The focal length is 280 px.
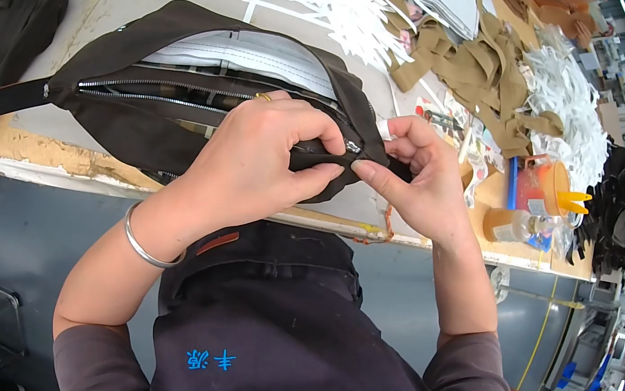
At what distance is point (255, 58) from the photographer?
196 mm

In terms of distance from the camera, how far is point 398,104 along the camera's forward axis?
409 mm

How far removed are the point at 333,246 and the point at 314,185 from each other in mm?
265

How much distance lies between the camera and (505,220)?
16.79 inches

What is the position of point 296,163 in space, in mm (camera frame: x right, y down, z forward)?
(-12, -24, 211)

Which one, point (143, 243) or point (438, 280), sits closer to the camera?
point (143, 243)

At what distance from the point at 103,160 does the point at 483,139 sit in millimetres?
640

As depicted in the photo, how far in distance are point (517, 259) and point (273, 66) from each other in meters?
0.655

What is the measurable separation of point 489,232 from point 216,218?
19.70 inches

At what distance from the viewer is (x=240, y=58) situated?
0.191 metres

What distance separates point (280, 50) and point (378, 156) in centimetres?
11.9

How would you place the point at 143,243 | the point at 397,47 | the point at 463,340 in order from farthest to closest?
1. the point at 397,47
2. the point at 463,340
3. the point at 143,243

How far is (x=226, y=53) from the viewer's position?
188 millimetres

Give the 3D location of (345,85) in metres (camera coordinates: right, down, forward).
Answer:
(0.028, -0.089, 0.213)

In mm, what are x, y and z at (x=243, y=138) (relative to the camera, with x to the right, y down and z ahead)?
(-40, -34, 158)

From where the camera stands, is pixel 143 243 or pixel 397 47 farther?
pixel 397 47

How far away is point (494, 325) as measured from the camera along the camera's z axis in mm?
266

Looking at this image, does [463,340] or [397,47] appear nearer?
[463,340]

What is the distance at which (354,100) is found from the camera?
0.211 meters

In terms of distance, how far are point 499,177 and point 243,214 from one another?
1.826ft

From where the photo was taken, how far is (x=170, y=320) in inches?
8.21

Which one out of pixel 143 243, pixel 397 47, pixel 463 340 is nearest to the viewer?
pixel 143 243

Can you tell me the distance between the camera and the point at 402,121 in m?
0.213
